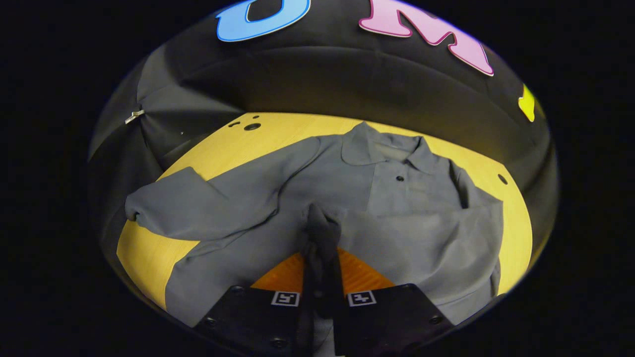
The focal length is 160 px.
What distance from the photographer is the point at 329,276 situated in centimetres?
9.1

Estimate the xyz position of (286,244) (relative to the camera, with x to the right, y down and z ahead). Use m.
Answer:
(-0.039, 0.084, 0.178)

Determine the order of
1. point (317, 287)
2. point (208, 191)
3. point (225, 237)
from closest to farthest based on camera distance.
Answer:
point (317, 287) → point (225, 237) → point (208, 191)

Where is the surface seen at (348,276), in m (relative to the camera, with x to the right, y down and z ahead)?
(0.020, 0.072, 0.090)

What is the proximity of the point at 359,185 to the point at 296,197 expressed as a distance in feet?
0.331

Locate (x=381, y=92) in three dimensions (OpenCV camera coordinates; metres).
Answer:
(0.165, -0.267, 0.330)

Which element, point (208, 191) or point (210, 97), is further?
point (210, 97)

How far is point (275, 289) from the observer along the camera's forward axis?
7.3cm

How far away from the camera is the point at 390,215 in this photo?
20.1cm

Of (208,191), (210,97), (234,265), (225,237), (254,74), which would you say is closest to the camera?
(234,265)

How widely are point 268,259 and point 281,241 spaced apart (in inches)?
1.20

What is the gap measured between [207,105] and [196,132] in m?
0.139

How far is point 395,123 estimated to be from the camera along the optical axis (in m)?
0.412

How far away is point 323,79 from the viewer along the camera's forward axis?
0.337 m

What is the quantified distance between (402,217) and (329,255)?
0.432 feet

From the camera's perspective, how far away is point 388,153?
0.311m

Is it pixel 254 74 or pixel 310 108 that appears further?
pixel 310 108

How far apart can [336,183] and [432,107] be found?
14.67 inches

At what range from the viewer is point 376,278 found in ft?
0.272

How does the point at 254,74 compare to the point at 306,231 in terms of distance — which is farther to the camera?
the point at 254,74

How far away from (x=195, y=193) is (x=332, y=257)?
24.7 centimetres

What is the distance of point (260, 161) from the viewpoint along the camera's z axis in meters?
0.284

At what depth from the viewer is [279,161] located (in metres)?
0.281
